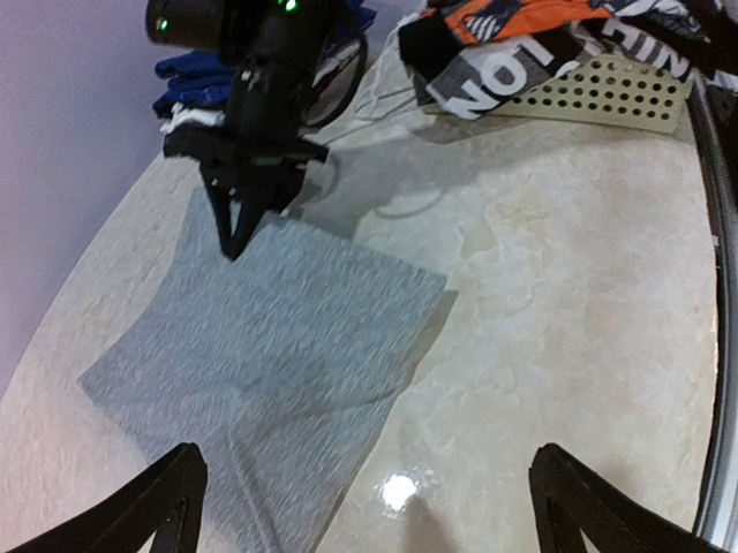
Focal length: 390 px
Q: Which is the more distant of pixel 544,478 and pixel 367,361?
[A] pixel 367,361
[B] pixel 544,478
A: A
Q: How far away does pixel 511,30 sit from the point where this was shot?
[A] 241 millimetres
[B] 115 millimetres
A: A
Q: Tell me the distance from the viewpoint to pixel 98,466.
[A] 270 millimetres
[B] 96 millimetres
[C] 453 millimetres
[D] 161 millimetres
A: A
